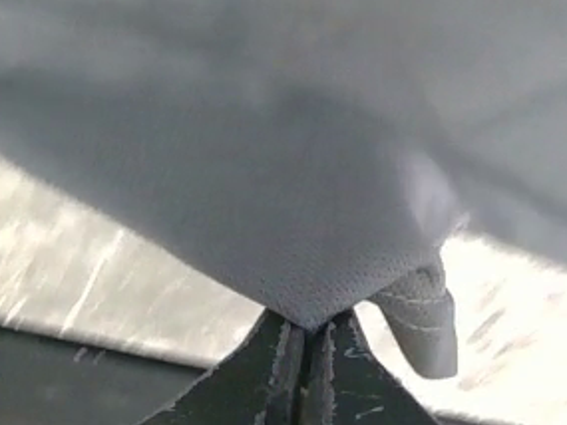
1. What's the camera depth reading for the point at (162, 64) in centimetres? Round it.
The point at (162, 64) sits about 22 cm away.
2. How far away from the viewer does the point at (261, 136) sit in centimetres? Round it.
The point at (261, 136) sits about 23 cm away.
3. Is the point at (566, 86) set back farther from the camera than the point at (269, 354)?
Yes
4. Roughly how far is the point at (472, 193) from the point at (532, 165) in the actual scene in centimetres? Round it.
Roughly 2 cm in a straight line.
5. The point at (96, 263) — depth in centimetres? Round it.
Looks like 25 cm.
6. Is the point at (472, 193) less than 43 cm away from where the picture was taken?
Yes
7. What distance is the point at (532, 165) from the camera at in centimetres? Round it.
Estimated at 26 cm.
